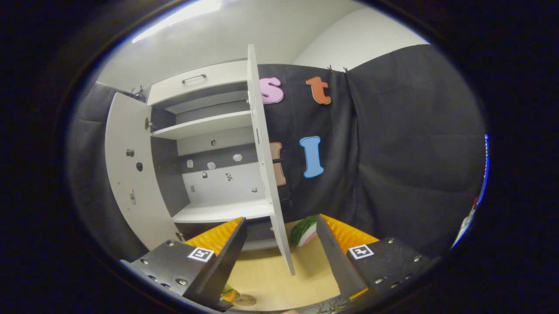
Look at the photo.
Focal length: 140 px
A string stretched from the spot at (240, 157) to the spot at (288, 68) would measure 32.3 in.
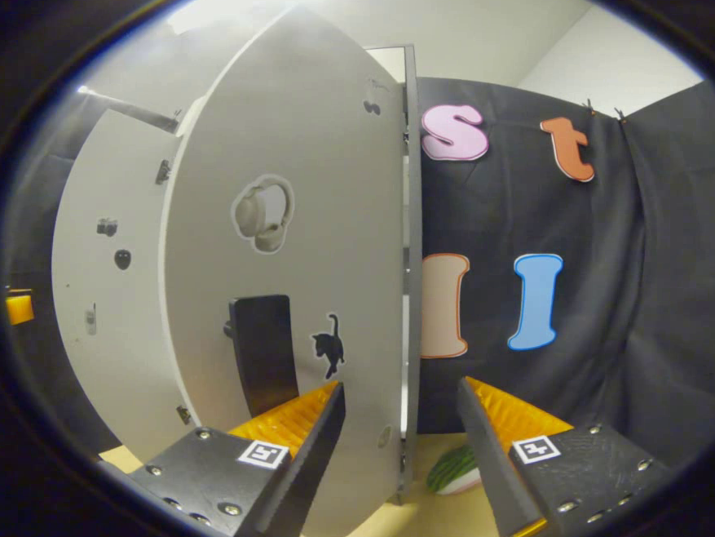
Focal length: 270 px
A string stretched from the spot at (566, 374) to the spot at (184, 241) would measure 37.3 in.
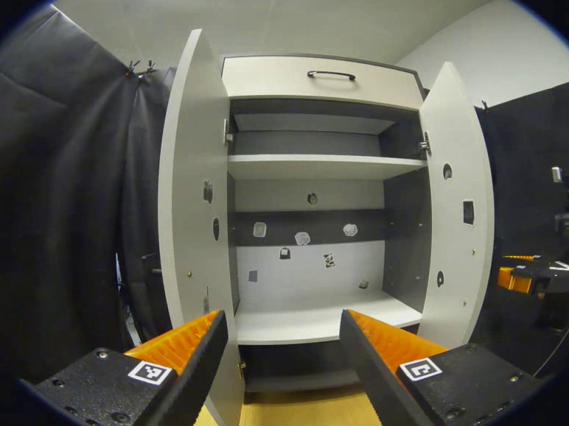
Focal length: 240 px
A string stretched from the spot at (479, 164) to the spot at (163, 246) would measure 19.5 in.
